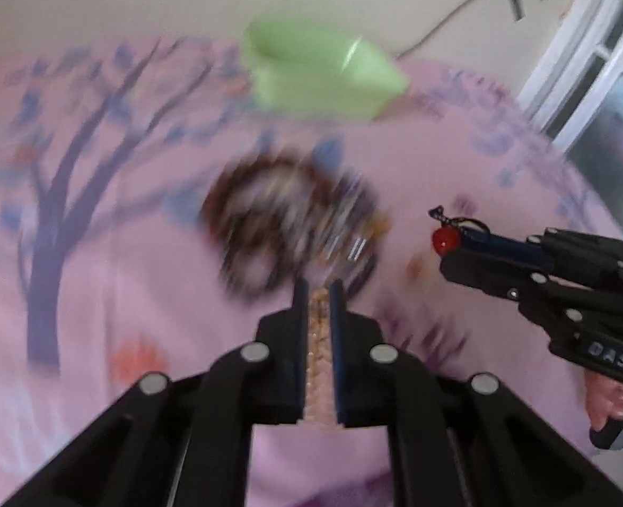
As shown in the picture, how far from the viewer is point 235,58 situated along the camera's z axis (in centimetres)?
35.3

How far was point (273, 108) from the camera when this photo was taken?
29.8cm

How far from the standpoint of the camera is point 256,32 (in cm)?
33.0

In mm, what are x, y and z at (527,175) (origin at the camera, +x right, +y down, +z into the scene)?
(298, -99, 370)

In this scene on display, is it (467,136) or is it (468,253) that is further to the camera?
(467,136)

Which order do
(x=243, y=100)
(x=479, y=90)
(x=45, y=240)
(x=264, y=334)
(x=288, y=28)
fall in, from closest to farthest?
(x=264, y=334)
(x=45, y=240)
(x=243, y=100)
(x=288, y=28)
(x=479, y=90)

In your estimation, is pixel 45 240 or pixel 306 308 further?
pixel 45 240

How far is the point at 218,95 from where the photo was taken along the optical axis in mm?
292

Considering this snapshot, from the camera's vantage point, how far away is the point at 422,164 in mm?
308

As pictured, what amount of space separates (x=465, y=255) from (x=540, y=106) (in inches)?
29.68

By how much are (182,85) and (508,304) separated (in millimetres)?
374

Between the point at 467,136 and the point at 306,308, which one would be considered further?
the point at 467,136

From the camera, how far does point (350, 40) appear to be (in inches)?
14.63

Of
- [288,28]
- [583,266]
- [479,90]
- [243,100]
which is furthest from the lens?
[479,90]

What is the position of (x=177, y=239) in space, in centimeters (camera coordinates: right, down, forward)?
(-8.4, -0.7, 19.3)

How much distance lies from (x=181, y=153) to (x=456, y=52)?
1.734 ft

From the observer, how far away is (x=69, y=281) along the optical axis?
155 mm

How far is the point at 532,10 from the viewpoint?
40.6cm

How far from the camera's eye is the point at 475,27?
1.417 ft

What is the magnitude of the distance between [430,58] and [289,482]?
2.011 ft

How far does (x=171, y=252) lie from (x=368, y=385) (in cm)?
15.3

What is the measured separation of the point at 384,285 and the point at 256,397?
0.157 meters

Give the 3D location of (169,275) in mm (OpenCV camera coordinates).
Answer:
(-83, 14, 178)
